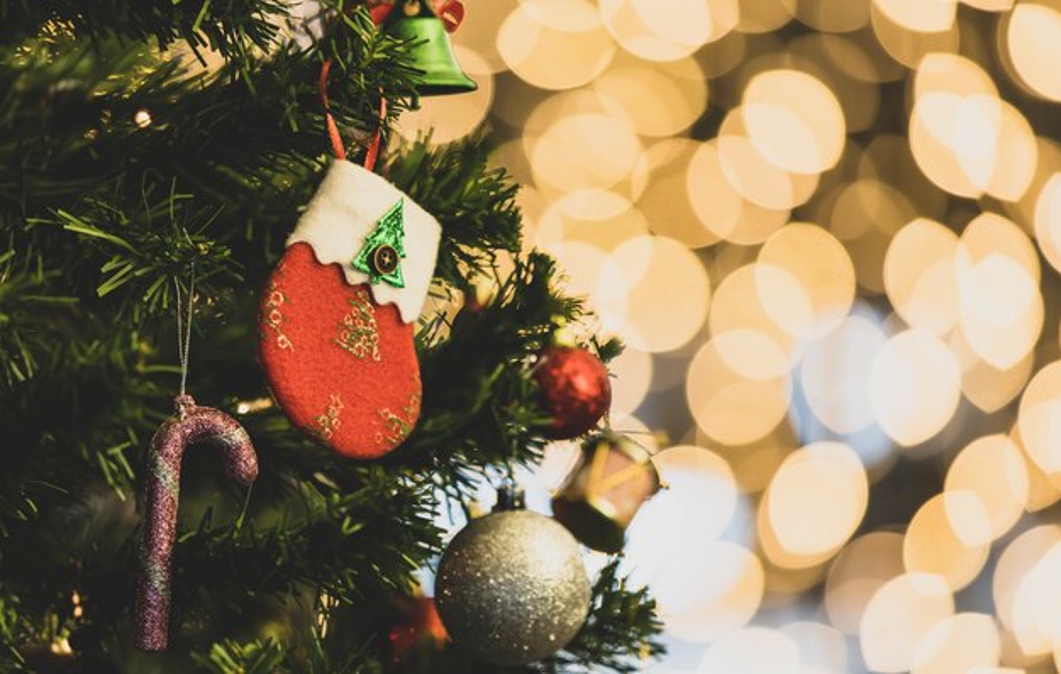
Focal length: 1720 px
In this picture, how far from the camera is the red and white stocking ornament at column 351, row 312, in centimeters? 66 cm
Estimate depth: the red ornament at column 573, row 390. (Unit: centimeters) 68 cm
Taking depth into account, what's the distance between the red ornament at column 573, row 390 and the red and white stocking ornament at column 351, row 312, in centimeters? 9 cm
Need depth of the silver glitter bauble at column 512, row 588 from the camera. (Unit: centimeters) 67 cm
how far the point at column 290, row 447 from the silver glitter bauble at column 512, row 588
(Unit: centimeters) 11 cm
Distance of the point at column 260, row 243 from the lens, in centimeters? 66 cm
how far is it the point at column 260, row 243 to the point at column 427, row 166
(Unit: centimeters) 8 cm
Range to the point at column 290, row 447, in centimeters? 70 cm
